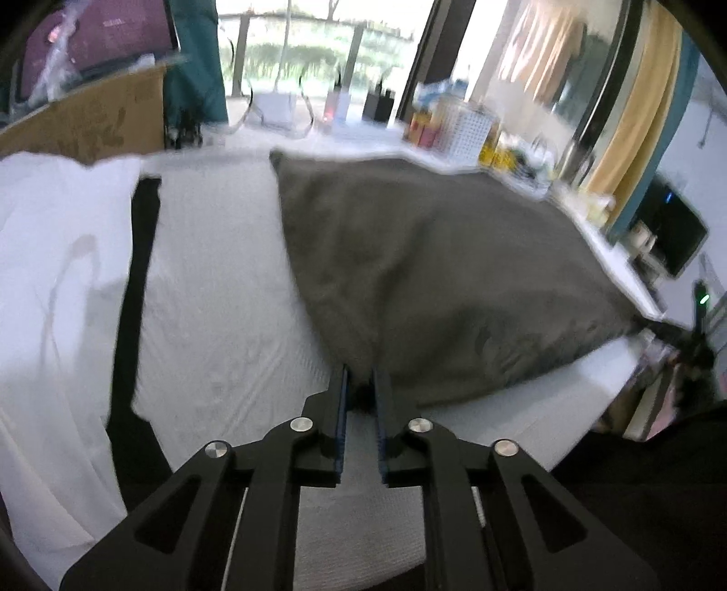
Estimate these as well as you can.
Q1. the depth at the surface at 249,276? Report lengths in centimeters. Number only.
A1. 18.6

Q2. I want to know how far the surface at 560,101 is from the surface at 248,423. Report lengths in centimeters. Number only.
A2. 222.7

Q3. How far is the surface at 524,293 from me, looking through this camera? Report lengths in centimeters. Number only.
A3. 23.8

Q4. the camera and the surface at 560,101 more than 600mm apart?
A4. yep

